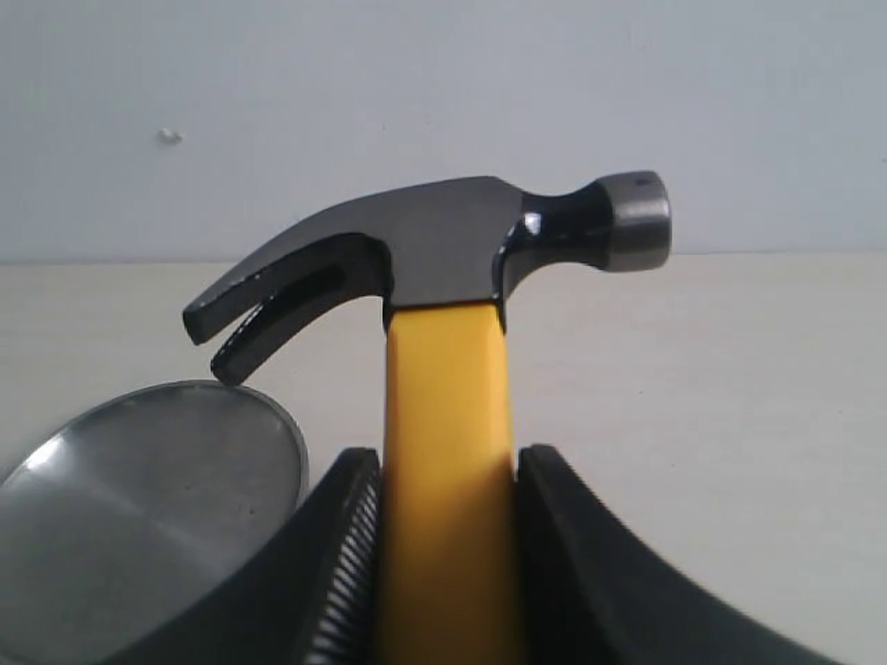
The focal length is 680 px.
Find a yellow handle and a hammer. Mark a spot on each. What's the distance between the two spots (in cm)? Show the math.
Yellow handle: at (451, 610), depth: about 8.8 cm
Hammer: at (445, 248), depth: about 11.9 cm
Difference across the image: about 4.9 cm
Depth difference = 11.9 - 8.8 = 3.1 cm
Straight-line distance = sqrt(difference across the image^2 + depth difference^2) = sqrt(4.9^2 + 3.1^2) = 5.8 cm
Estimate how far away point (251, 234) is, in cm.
63.5
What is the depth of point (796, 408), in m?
0.436
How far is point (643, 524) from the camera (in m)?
0.386
